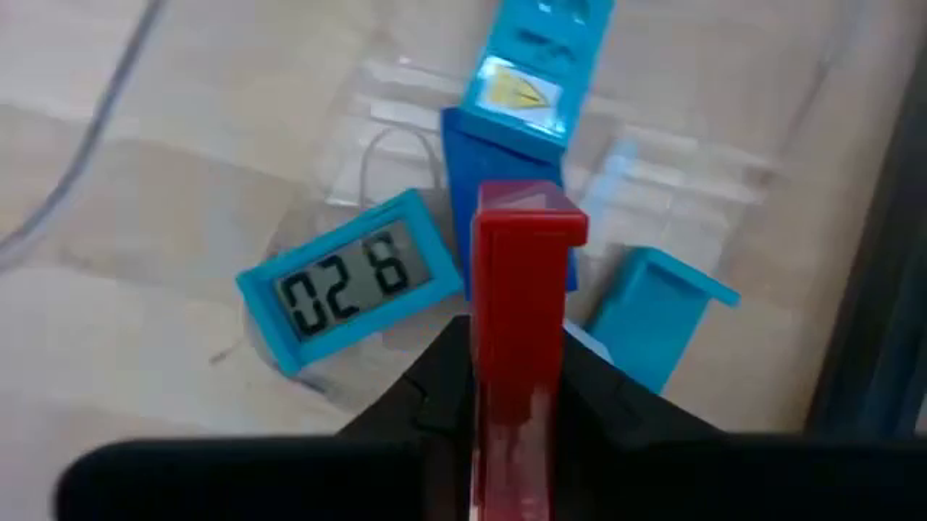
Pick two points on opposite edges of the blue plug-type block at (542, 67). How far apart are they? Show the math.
Physical span ≈ 3.1 cm
Opposite edges: (485, 47), (589, 84)
Span in pixels = √((589 - 485)² + (84 - 47)²) = 110 px
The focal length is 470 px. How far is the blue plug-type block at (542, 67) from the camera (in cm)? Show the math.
Distance = focal length × physical span / span in pixels = 470 × 3.1 / 110 = 13.2 cm
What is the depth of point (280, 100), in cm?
15.5
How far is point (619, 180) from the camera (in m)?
0.164
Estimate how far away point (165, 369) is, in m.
0.159
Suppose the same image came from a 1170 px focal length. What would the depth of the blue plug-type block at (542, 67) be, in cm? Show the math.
Distance = focal length × physical span / span in pixels = 1170 × 3.1 / 110 = 33.0 cm
